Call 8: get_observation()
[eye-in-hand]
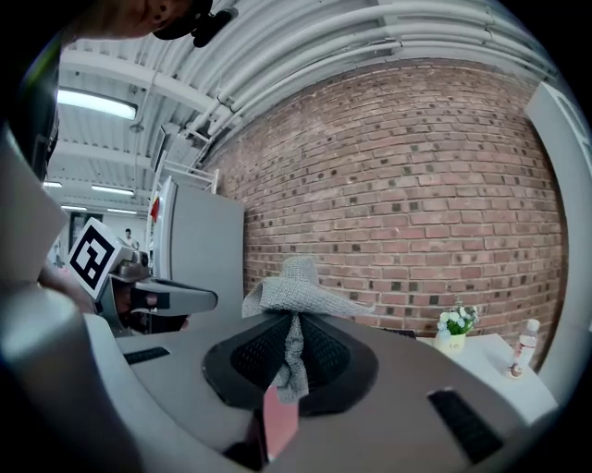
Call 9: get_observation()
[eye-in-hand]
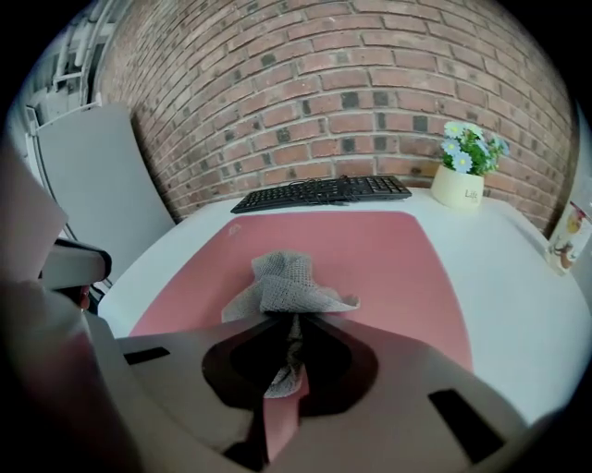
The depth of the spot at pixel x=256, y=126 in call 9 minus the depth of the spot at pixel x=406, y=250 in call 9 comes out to 7.4 inches.
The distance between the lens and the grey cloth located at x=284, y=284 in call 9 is 4.1 inches.
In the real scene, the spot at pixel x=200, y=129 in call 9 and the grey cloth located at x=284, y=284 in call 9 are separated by 24.3 inches, point to point.
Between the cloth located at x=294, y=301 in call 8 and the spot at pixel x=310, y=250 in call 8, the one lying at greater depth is the spot at pixel x=310, y=250 in call 8.
